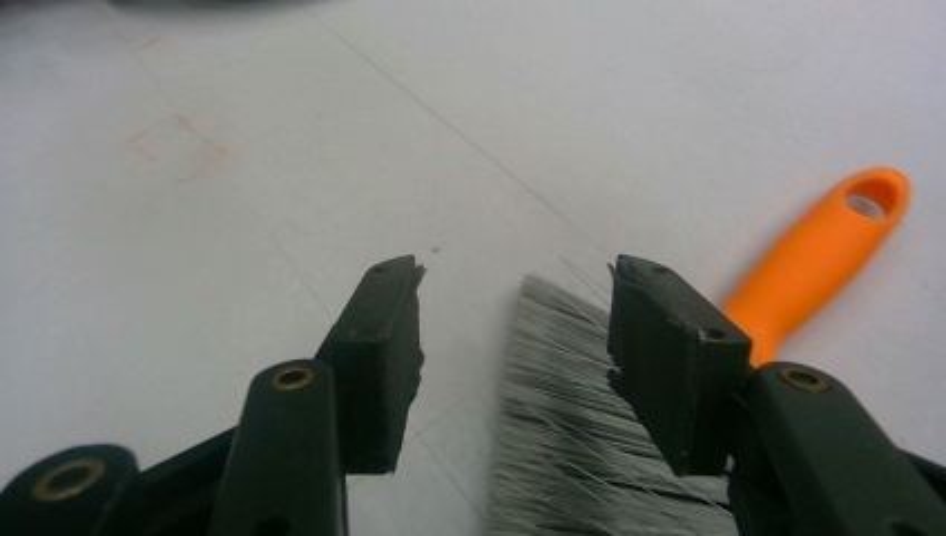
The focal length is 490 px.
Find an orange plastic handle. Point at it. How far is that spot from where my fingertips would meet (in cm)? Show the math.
Where the fingertips would meet: at (510, 295), depth: about 11.2 cm
Orange plastic handle: at (819, 253), depth: about 16.6 cm
Ahead = object depth - fingertip depth = 16.6 - 11.2 = 5.4 cm
Right of the fingertips: about 11.1 cm
Down from the fingertips: about -1.1 cm
Total distance = sqrt(ahead^2 + right^2 + down^2) = sqrt(5.4^2 + 11.1^2 + (-1.1)^2) = 12.4 cm
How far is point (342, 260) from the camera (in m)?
0.18
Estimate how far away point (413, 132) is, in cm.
21.8
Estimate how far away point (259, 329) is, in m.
0.16
